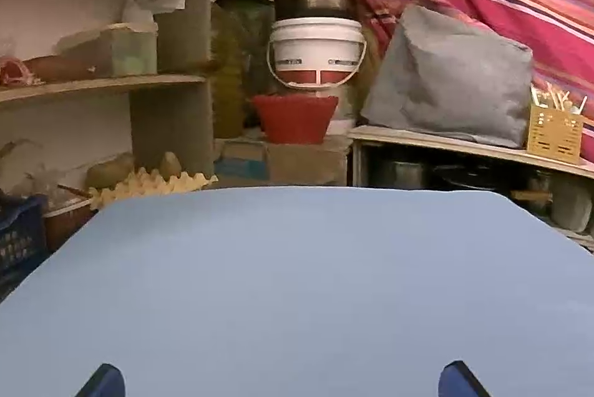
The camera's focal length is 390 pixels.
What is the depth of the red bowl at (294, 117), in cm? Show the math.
Real size: about 18.6 cm
Opposite edges: (259, 119), (331, 119)
Apparent size = 331 - 259 = 72 px
Distance = focal length * real size / apparent size = 390 * 18.6 / 72 = 100.8 cm
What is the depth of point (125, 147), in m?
1.012
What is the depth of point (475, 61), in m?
0.827
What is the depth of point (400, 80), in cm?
101.0
